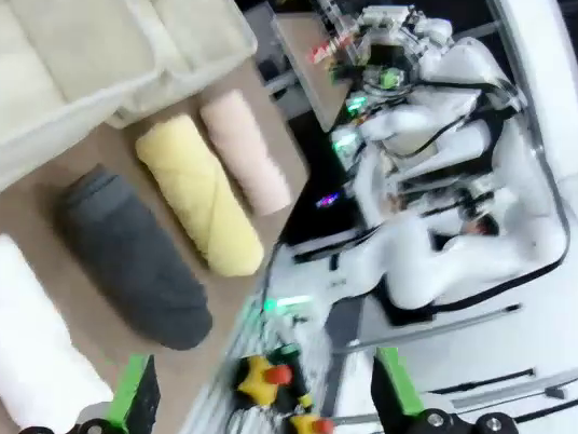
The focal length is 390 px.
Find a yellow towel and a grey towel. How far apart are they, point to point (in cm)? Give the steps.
Yellow towel: pixel (187, 171), depth ~ 46.7 cm
Grey towel: pixel (132, 259), depth ~ 34.9 cm
Offset across the image ~ 10.9 cm
Depth offset = 46.7 - 34.9 = 11.8 cm
Distance = sqrt(offset across the image**2 + depth offset**2) = sqrt(10.9**2 + 11.8**2) = 16.1 cm
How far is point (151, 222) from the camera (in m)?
0.36
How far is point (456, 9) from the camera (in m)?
2.96
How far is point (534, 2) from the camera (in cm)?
232.5
